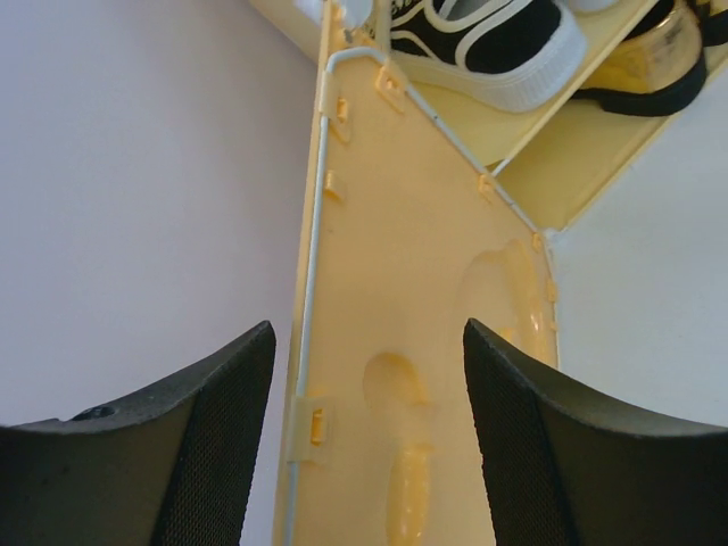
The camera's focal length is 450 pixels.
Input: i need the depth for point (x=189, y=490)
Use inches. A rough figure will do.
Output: ~3 inches
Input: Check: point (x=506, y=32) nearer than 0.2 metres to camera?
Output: no
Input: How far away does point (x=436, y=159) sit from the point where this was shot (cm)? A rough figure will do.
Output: ~26 centimetres
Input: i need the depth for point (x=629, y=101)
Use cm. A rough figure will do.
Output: ~43 centimetres
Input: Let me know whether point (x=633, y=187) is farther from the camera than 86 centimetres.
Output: no
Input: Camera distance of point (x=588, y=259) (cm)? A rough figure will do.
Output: ~44 centimetres
